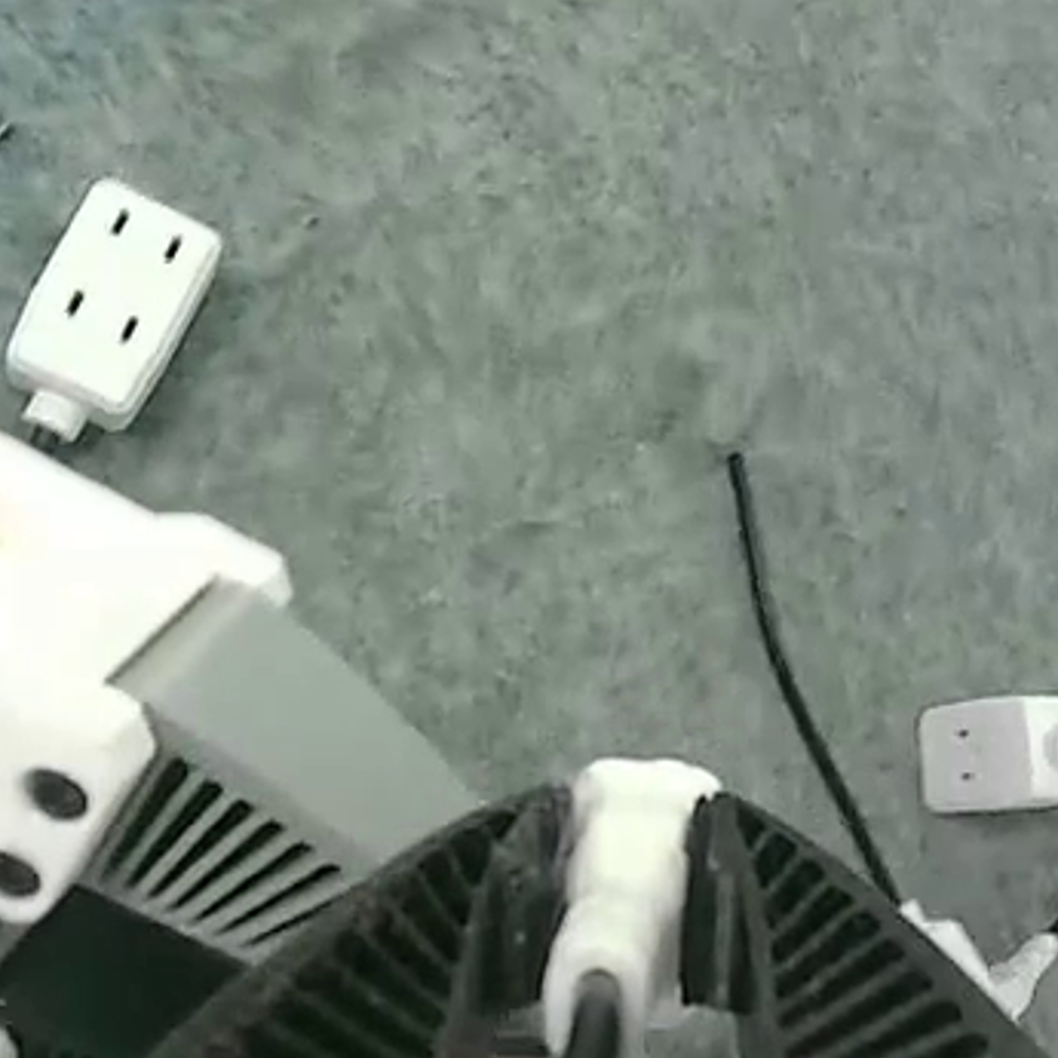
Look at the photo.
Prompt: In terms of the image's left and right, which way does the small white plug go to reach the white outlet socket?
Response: left

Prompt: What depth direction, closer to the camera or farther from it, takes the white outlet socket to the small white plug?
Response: closer

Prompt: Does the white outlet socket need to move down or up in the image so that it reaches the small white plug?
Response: down

